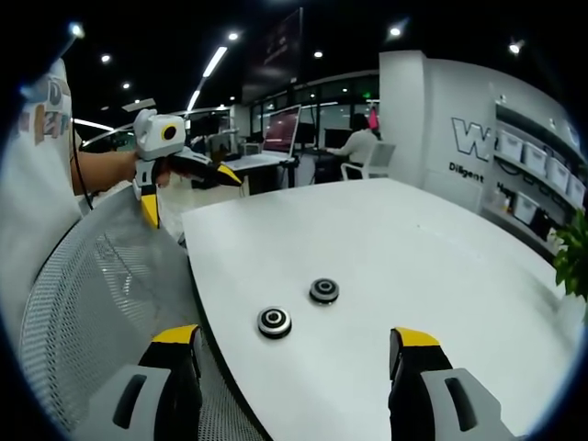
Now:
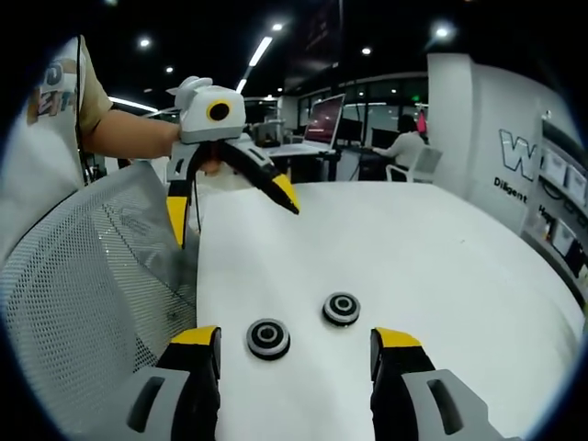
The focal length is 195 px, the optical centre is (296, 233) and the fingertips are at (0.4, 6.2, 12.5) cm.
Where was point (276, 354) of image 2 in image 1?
[282, 333]
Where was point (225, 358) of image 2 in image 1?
[235, 342]
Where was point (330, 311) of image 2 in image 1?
[316, 293]
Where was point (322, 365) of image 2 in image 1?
[318, 334]
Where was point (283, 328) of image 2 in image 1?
[284, 312]
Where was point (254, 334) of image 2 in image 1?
[263, 318]
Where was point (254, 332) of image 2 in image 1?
[263, 316]
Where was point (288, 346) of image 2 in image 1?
[290, 325]
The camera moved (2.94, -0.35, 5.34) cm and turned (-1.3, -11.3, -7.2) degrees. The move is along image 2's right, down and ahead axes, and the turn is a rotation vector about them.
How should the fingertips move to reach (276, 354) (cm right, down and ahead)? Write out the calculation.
Same point in image 1: (282, 333)
Lens distortion: noticeable, but triangulation still works here
With the camera's turn undone = (282, 333) rotated by (1.3, 11.3, 7.2) degrees = (308, 327)
Shift in x = 308 - 276 = 32 px
Pixels from centre = 308 - 296 = 12 px
Depth = (focal length · move right - pixels from centre · move ahead) / shift = (195 · 2.94 - 12 · 5.34) / 32 = (573.3 - 64.08) / 32 = 509.22 / 32 = 15.9 cm
Right of the camera ≈ -1.9 cm
Down from the camera ≈ 11.6 cm
From the fingertips = (right, down, depth) - fingertips = (-1.9, 11.6, 15.9) - (0.4, 6.2, 12.5) = (-2.3, 5.4, 3.4) cm
Between the fingers? no
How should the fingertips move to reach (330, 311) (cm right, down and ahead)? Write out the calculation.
Same point in image 1: (316, 293)
Lens distortion: too large to triangulate
Estimated depth ≈ 19.8 cm
Right of the camera ≈ 3.7 cm
Down from the camera ≈ 8.6 cm
From the fingertips = (right, down, depth) - fingertips = (3.7, 8.6, 19.8) - (0.4, 6.2, 12.5) = (3.3, 2.4, 7.3) cm
Between the fingers? no
